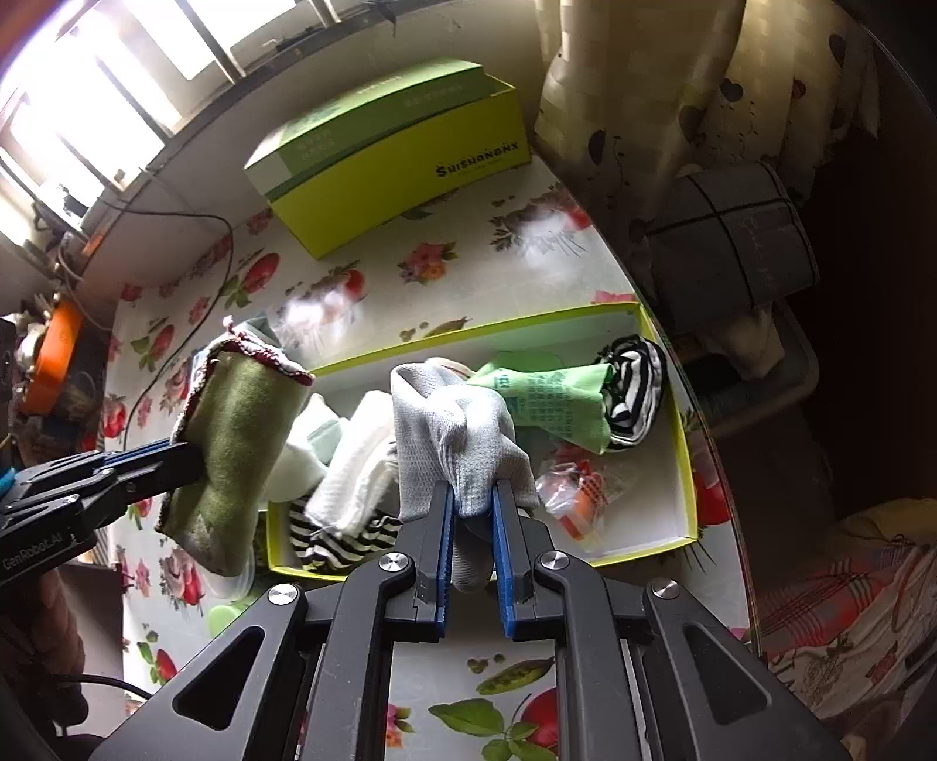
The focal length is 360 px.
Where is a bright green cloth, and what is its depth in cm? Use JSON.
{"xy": [544, 394], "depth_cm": 18.3}
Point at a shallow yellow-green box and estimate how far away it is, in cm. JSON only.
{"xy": [473, 141], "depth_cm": 30.0}
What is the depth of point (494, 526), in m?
0.102
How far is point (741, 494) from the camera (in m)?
0.646
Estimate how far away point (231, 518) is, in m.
0.127
